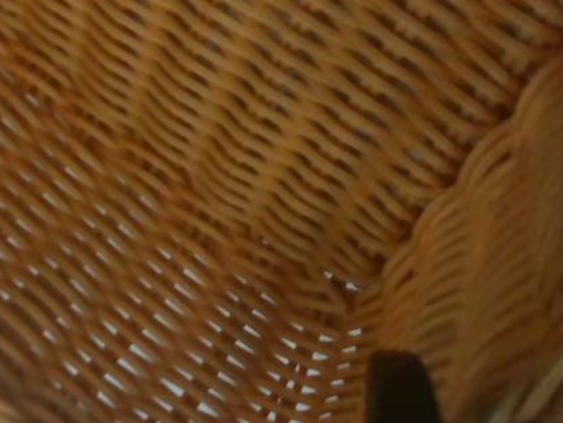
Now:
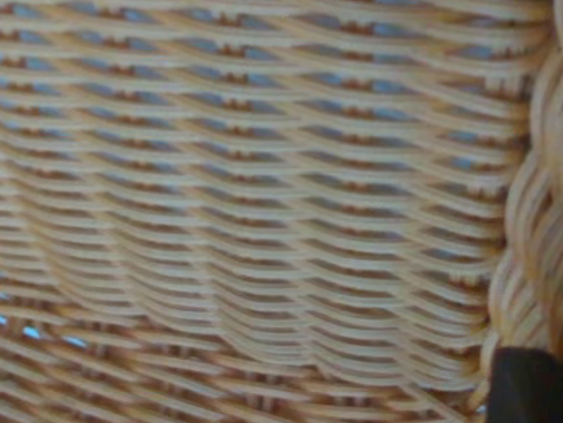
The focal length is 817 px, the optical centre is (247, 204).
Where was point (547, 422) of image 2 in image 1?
on the gripper
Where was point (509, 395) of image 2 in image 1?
on the gripper
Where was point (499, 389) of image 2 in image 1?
on the gripper
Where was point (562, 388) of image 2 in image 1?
on the gripper
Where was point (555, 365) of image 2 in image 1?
on the gripper
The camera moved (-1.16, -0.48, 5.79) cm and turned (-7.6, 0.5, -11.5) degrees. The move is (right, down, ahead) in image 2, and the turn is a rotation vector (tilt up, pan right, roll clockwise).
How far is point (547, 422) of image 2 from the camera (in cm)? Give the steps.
In image 1: it moves with the camera, so can't triangulate
Depth ≈ 10.1 cm
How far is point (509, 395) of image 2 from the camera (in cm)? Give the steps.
In image 1: it moves with the camera, so can't triangulate
Depth ≈ 11.3 cm
